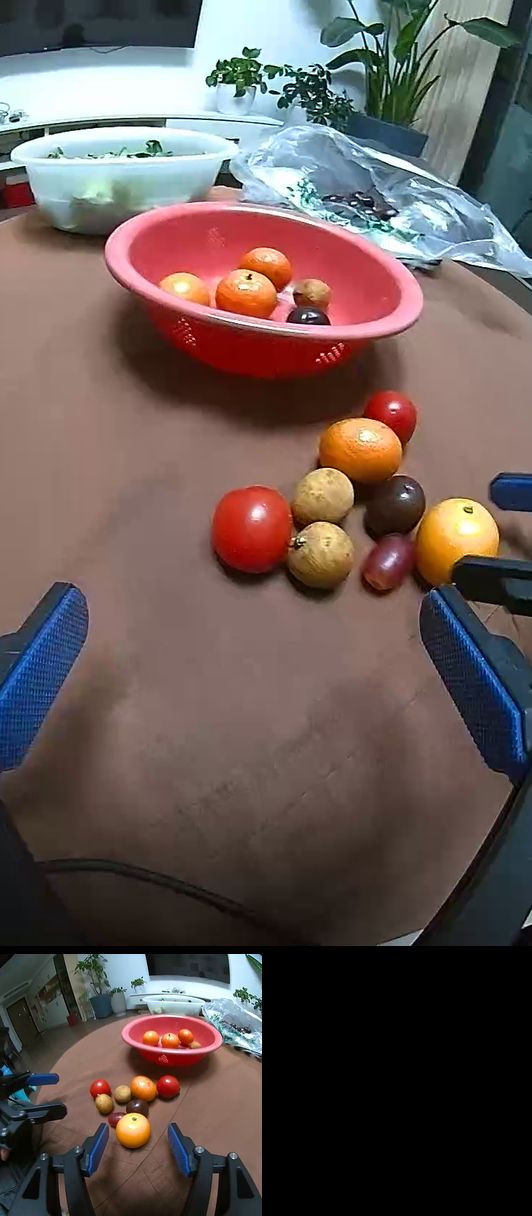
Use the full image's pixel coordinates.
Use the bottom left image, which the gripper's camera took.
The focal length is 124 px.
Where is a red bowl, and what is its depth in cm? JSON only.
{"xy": [214, 1048], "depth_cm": 14.6}
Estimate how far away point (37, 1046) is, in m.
2.254
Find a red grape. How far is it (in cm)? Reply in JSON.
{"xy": [115, 1118], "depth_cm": 14.8}
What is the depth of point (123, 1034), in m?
0.208
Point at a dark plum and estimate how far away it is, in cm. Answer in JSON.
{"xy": [137, 1108], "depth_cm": 14.5}
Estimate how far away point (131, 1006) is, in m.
1.961
